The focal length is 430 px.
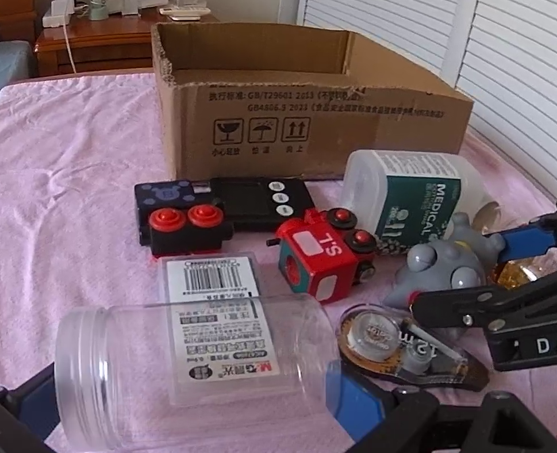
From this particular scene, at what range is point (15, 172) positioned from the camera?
286 millimetres

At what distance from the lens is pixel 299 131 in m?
0.30

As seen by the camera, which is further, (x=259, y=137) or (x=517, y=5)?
(x=517, y=5)

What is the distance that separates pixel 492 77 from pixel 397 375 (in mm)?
648

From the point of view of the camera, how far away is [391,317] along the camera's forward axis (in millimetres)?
217

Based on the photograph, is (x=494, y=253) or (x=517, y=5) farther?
(x=517, y=5)

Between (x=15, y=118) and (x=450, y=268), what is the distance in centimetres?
39.8

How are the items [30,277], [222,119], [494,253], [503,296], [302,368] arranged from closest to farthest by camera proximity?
[302,368] < [503,296] < [30,277] < [494,253] < [222,119]

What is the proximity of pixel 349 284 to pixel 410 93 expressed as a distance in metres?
0.16

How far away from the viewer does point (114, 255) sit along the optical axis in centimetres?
23.5

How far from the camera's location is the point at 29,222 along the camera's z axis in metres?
0.25

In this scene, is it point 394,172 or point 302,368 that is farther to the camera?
point 394,172

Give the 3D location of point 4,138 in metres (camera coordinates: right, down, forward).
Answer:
(-0.244, -0.086, 0.327)

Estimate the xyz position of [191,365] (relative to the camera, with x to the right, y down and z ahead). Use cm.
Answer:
(-2.4, 3.9, 11.5)

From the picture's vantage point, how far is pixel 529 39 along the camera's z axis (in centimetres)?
55.7

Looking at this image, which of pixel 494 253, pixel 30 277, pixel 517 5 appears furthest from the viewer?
pixel 517 5

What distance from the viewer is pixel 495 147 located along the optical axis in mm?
674

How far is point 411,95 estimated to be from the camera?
306 mm

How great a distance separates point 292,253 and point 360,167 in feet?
0.23

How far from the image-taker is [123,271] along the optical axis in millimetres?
227

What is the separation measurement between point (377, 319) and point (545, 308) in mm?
95

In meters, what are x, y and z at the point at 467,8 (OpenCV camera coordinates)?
(0.362, -0.398, 0.658)

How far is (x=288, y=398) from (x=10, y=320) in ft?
0.51
